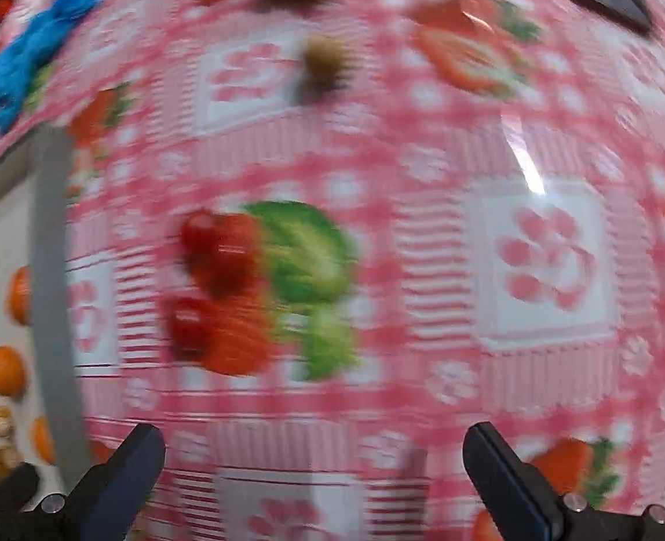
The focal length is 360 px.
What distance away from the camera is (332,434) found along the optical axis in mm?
143

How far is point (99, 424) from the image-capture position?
0.167 m

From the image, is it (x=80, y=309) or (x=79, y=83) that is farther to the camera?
(x=79, y=83)

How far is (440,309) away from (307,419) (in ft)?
0.244

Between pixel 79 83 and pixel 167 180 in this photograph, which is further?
pixel 79 83

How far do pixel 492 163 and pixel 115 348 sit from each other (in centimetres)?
21.4

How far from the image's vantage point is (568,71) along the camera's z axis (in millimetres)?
142

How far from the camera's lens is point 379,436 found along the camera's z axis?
13.9 centimetres

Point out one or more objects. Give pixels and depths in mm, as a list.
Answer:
- red fruits (218,278): 150 mm
- glossy tablecloth (525,173): 141 mm

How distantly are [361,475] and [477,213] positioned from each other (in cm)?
12.5

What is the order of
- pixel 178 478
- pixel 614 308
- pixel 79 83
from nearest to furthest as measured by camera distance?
pixel 614 308, pixel 178 478, pixel 79 83

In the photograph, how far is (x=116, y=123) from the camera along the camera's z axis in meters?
0.191

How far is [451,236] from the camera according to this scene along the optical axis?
144 millimetres

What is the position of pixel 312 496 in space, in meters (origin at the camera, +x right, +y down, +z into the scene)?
(-0.008, 0.104, 0.141)

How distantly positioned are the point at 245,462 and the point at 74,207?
0.194m

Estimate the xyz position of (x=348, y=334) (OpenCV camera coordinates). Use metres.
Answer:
(0.007, 0.027, 0.147)

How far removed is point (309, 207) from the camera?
0.158 metres

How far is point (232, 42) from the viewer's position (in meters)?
0.181
